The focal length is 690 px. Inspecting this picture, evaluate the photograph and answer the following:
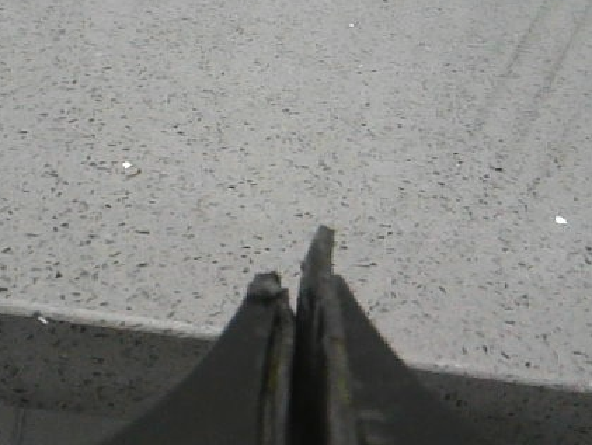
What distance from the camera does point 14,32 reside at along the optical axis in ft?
0.988

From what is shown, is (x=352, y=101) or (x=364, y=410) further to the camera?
(x=352, y=101)

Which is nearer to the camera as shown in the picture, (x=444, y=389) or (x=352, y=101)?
(x=444, y=389)

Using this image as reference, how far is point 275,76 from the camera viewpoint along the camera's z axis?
313 millimetres

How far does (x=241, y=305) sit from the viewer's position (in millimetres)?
107

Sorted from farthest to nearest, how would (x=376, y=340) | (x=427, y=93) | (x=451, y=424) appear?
(x=427, y=93)
(x=376, y=340)
(x=451, y=424)

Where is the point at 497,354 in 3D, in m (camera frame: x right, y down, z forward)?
(0.057, 0.037, 0.197)

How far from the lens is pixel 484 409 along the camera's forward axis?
0.196 meters

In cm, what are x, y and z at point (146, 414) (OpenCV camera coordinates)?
(-1.6, 2.0, 7.5)

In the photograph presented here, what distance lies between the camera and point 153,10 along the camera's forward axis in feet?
1.144

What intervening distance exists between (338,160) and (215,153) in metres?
0.048

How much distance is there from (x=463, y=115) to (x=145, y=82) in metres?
0.144

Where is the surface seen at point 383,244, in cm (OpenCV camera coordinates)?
(2.9, 0.7, 22.7)

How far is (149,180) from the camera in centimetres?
23.3

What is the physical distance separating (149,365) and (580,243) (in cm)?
15.7

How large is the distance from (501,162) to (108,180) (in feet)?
0.522

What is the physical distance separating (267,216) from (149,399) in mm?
67

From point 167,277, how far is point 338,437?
13.0 centimetres

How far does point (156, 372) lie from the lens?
7.50 inches

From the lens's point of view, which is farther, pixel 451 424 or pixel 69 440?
pixel 69 440

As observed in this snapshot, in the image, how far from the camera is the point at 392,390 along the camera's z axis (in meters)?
0.082

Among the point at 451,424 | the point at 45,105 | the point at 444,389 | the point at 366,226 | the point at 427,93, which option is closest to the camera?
the point at 451,424

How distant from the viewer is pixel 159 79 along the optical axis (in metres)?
0.291
